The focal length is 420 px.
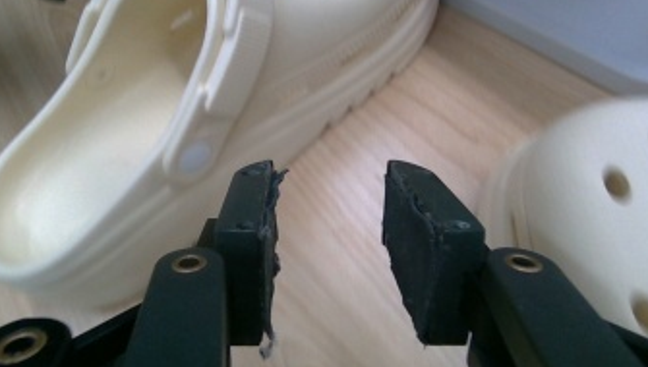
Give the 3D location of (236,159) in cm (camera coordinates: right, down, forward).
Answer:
(-3.9, -1.1, 18.5)

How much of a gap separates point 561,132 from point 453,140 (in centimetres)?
7.3

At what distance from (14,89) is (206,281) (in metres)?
0.294

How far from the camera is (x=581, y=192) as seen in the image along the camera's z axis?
125 millimetres

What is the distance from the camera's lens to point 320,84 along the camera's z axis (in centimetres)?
19.4

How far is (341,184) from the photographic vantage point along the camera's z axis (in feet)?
0.679

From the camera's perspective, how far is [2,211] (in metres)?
0.176

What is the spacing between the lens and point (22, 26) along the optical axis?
30.2cm

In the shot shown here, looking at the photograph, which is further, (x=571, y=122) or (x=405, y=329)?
(x=405, y=329)

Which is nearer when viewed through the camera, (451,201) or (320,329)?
(451,201)

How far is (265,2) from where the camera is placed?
0.492ft

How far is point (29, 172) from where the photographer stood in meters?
0.186

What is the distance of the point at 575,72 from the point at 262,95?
15.9cm

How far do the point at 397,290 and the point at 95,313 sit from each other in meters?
0.142

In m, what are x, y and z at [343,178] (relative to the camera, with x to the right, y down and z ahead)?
(0.009, -0.002, 0.208)

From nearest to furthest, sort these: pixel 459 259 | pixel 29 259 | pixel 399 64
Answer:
pixel 459 259
pixel 29 259
pixel 399 64

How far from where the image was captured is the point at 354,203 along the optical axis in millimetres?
202

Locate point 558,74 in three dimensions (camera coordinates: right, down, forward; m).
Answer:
(0.117, -0.055, 0.217)

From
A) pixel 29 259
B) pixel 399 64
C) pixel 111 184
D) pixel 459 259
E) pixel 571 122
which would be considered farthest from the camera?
pixel 399 64

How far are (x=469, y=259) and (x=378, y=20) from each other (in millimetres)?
150

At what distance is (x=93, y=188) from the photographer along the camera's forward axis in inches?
7.52

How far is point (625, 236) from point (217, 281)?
109mm

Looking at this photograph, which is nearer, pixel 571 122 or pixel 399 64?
pixel 571 122
